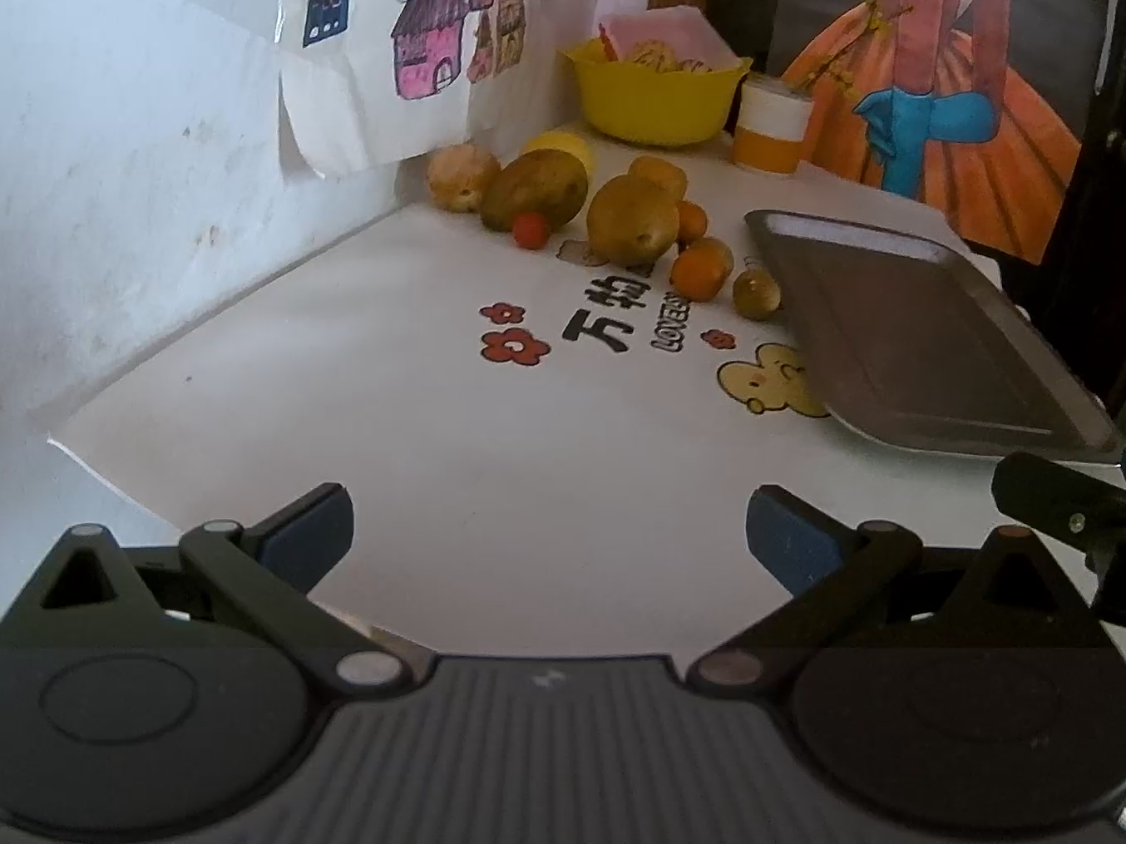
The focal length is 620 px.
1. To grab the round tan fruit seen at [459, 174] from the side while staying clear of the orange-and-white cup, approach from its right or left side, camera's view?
left
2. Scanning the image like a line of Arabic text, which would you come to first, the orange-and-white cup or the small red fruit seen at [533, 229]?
the orange-and-white cup
